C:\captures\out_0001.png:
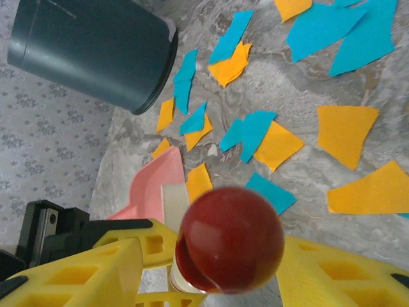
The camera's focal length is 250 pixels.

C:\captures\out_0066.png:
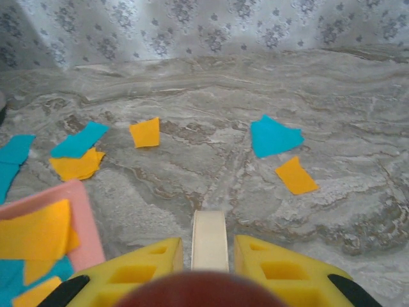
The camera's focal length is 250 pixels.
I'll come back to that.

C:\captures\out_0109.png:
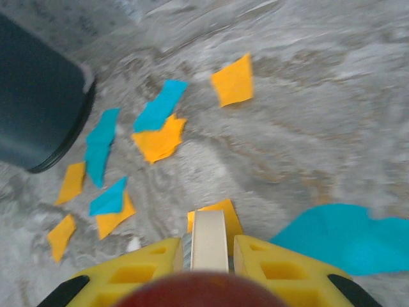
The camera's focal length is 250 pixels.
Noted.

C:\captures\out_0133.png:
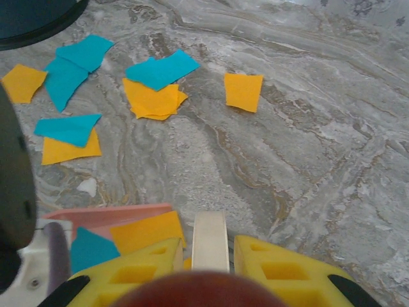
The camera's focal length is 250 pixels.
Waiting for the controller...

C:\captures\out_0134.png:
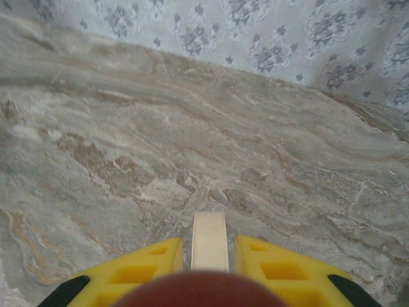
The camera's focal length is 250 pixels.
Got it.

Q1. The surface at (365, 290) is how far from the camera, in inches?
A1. 10.2 inches

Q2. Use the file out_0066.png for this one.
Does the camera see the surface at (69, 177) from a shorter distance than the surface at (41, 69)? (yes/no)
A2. yes

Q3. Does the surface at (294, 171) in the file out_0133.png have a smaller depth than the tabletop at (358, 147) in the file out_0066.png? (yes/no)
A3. yes

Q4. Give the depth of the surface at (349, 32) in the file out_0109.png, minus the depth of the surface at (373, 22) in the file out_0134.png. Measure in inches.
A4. -3.3 inches

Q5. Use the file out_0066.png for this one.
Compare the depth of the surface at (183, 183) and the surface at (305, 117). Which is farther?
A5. the surface at (305, 117)

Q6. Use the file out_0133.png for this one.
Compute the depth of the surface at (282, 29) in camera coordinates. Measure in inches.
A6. 15.1 inches

